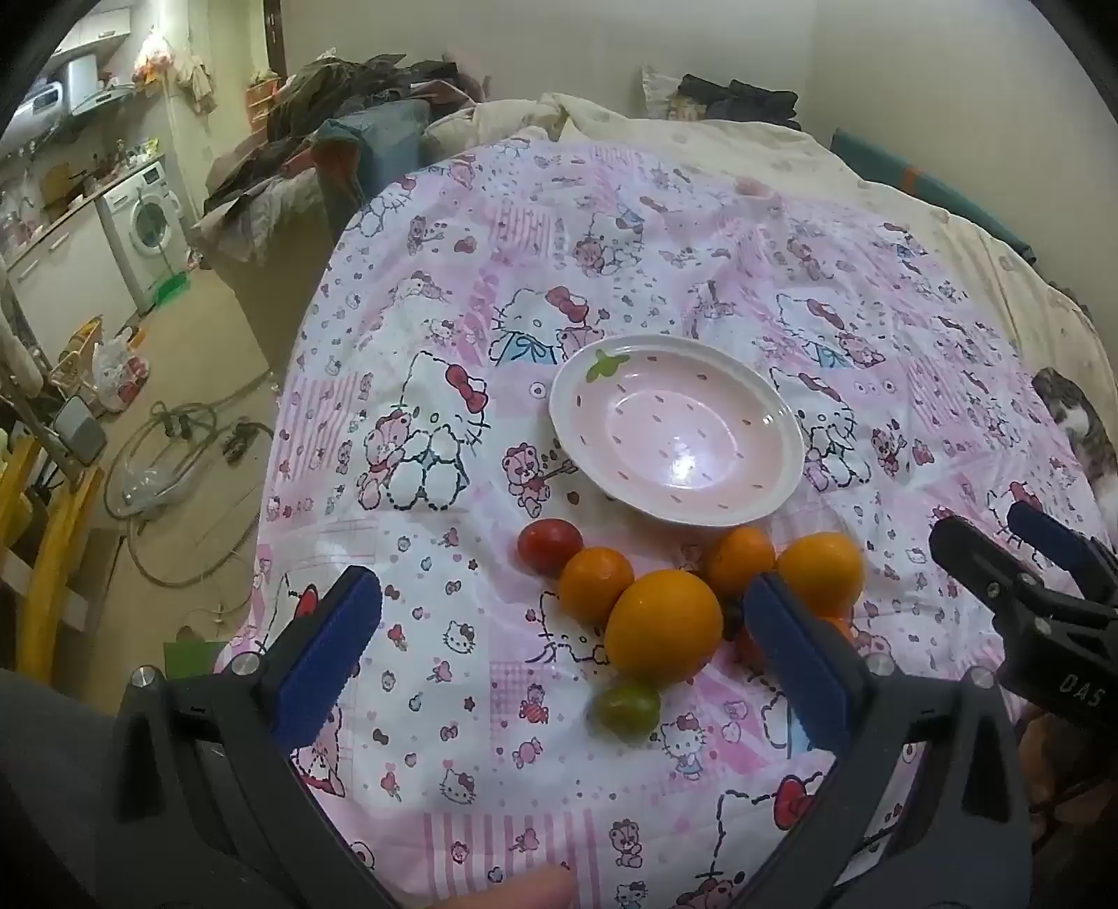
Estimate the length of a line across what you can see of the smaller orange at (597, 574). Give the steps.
Real size ~ 4.3 cm
Endpoints: (571, 615), (614, 550)
Size in the image = sqrt((614 - 571)**2 + (615 - 550)**2) = 78 px
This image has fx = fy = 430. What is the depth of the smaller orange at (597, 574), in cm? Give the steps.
Depth = focal length * real size / size in the image = 430 * 4.3 / 78 = 23.7 cm
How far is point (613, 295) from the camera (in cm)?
42.4
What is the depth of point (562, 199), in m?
0.555
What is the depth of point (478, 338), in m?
0.367
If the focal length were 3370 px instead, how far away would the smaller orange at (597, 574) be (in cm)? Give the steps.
Depth = focal length * real size / size in the image = 3370 * 4.3 / 78 = 185.8 cm
